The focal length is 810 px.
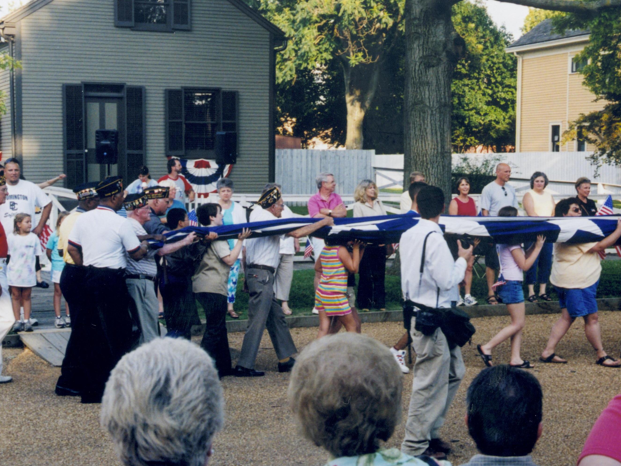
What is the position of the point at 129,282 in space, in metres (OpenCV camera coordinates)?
(-1.56, 0.43, 6.89)

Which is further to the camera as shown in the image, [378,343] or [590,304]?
[590,304]

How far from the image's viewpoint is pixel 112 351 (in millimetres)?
6708

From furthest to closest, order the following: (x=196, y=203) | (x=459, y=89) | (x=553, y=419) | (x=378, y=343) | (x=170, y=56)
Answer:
(x=459, y=89) > (x=170, y=56) > (x=196, y=203) > (x=553, y=419) > (x=378, y=343)

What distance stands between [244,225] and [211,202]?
3.73 ft

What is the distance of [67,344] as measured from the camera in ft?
24.7

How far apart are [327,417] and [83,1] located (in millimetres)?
21683

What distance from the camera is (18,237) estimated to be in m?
8.87

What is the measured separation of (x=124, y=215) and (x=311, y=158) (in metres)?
19.6

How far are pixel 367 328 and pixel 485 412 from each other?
756 centimetres

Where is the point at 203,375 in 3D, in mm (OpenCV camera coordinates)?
(-272, 363, 2043)

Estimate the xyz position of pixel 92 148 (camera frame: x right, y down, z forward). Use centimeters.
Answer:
(-607, -235, 2228)

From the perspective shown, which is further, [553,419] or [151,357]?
[553,419]

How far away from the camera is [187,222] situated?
821 cm

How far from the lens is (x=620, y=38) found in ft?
48.7

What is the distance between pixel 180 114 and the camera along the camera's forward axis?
22.9 meters

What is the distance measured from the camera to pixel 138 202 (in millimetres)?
7094

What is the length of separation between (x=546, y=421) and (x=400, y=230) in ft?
6.93

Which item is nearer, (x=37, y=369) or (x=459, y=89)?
(x=37, y=369)

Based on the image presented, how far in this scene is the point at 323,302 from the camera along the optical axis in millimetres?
7648

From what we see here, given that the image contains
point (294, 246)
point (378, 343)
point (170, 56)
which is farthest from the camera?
point (170, 56)

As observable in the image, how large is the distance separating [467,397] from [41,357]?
6445mm

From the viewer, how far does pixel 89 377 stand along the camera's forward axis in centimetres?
660
